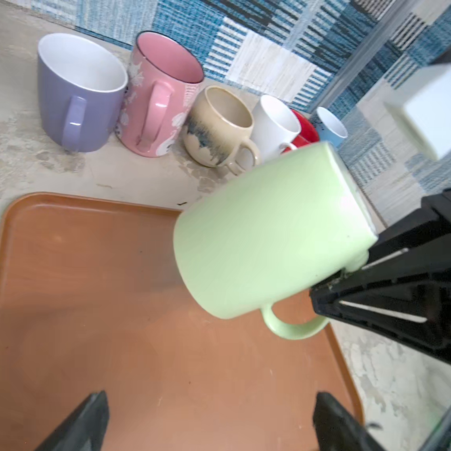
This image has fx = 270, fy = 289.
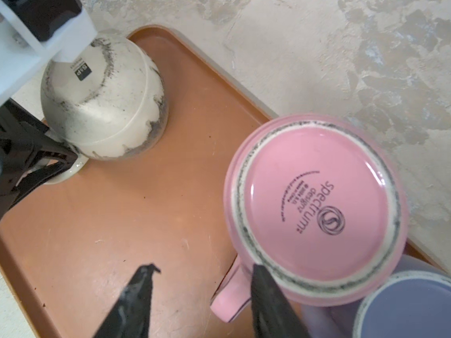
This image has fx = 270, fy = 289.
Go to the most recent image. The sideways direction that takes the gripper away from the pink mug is left.
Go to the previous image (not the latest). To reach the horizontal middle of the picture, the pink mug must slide right.
